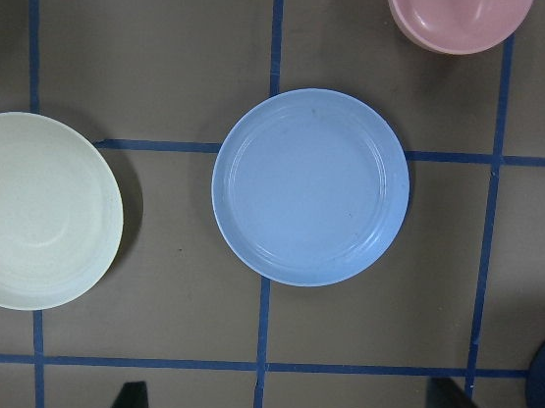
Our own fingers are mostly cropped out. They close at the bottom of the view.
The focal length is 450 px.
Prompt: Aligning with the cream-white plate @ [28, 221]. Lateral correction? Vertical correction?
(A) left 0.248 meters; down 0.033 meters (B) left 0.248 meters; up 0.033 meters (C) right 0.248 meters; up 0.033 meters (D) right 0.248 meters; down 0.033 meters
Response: B

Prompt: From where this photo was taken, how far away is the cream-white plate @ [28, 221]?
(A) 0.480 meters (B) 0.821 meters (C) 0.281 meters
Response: A

